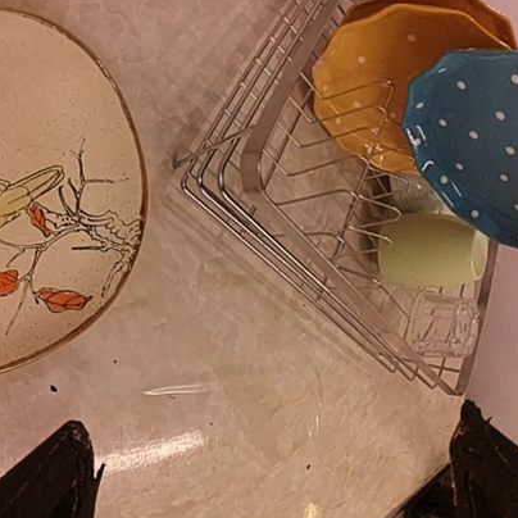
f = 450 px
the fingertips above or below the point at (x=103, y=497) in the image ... above
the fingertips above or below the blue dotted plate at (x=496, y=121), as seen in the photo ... below
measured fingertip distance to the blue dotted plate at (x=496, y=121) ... 0.289 m
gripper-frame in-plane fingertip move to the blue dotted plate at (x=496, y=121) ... right: 0.168 m, up: 0.023 m
